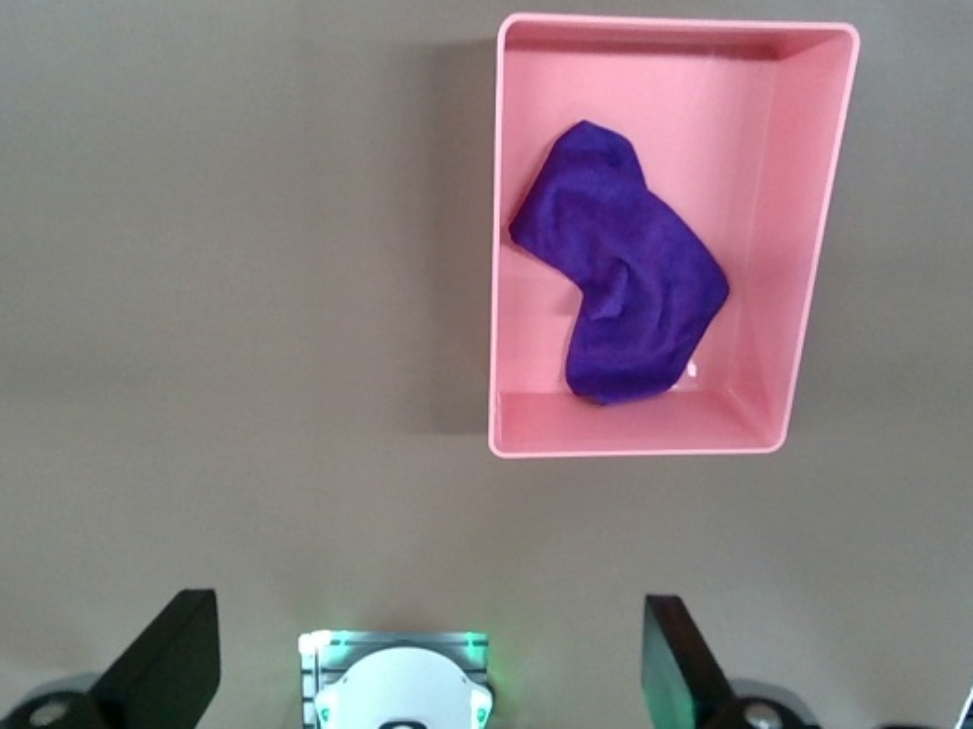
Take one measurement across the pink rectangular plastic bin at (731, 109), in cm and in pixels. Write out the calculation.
Actual size ≈ 24.9 cm
Opposite edges: (495, 234), (819, 244)
Size in pixels = √((819 - 495)² + (244 - 234)²) = 324 px
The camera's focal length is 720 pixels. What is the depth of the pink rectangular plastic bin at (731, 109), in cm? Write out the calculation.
Distance = focal length × actual size / size in pixels = 720 × 24.9 / 324 = 55.3 cm
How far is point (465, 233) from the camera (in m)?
0.602
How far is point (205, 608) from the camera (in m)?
0.146
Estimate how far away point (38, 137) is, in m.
0.551
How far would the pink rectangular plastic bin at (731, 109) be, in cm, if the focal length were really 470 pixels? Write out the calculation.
Distance = focal length × actual size / size in pixels = 470 × 24.9 / 324 = 36.1 cm
